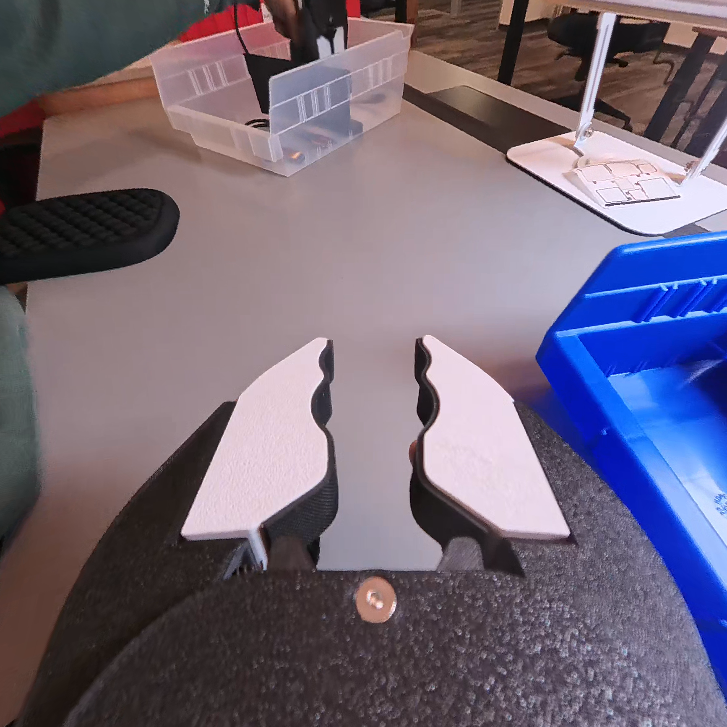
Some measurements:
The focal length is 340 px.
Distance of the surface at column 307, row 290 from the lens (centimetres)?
about 30.3cm
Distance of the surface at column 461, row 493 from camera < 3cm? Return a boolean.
false
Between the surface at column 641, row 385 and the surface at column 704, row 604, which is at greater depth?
the surface at column 641, row 385
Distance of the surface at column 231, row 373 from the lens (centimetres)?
about 25.3cm
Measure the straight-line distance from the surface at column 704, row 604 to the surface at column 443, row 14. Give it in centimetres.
about 673.8cm
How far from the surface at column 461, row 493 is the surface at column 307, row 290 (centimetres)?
about 26.1cm
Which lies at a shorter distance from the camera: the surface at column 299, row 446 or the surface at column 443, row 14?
the surface at column 299, row 446
